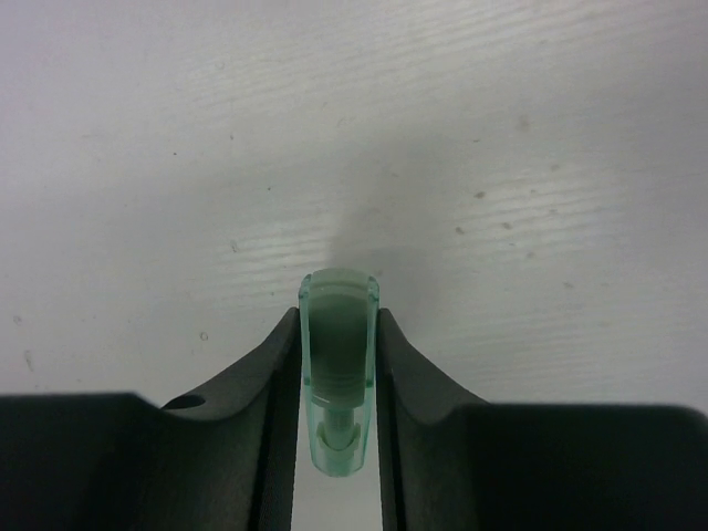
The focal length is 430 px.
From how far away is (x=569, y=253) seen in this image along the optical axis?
0.17m

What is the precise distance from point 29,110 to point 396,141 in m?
0.14

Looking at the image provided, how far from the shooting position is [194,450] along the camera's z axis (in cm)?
4.8

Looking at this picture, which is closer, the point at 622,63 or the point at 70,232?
the point at 622,63

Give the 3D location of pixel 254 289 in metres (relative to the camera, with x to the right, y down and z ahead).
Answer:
(-0.045, 0.009, 0.184)

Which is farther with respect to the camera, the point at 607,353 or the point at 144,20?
the point at 607,353

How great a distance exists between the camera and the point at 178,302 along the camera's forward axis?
189 mm

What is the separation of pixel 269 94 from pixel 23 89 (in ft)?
0.32

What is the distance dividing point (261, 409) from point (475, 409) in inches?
2.05

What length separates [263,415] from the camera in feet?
0.26

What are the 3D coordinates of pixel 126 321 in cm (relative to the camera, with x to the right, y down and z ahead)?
(-10.7, 2.4, 19.5)

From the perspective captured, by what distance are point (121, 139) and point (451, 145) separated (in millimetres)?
128

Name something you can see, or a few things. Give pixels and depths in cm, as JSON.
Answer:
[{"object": "stubby green marker", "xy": [339, 354], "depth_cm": 13.7}]

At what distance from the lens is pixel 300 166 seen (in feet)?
0.54

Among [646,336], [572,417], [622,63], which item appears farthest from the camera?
[646,336]

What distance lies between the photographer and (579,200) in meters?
0.16

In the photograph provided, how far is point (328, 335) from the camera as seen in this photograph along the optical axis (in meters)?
0.14

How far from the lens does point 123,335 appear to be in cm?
19.7
